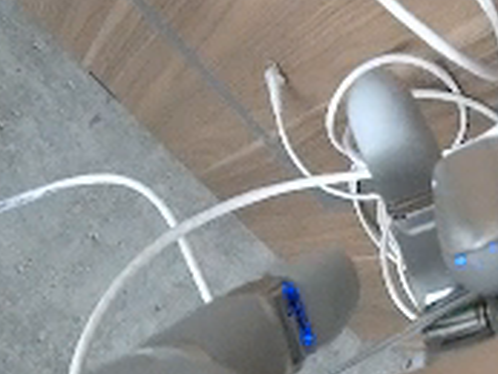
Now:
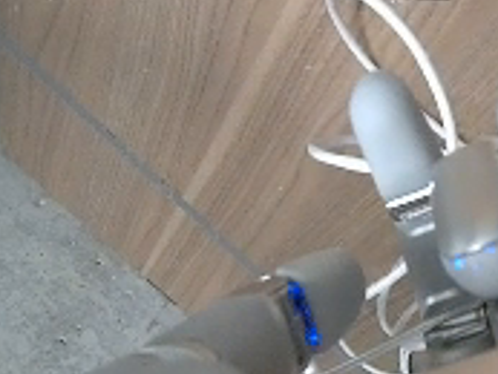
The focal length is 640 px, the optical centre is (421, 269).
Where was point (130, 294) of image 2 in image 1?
[72, 85]
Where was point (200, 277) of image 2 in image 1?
[146, 73]
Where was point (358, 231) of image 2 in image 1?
[316, 41]
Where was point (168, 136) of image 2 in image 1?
out of view
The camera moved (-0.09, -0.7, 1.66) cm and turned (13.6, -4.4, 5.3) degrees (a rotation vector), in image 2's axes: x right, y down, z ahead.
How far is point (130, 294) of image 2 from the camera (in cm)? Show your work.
Same point in image 1: (72, 85)
Lens distortion: small, but non-square pixels can throw off triangulation
Estimated depth ~ 80.9 cm
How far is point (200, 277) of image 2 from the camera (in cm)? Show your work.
Same point in image 1: (146, 73)
Lens distortion: small, but non-square pixels can throw off triangulation
Estimated depth ~ 73.2 cm
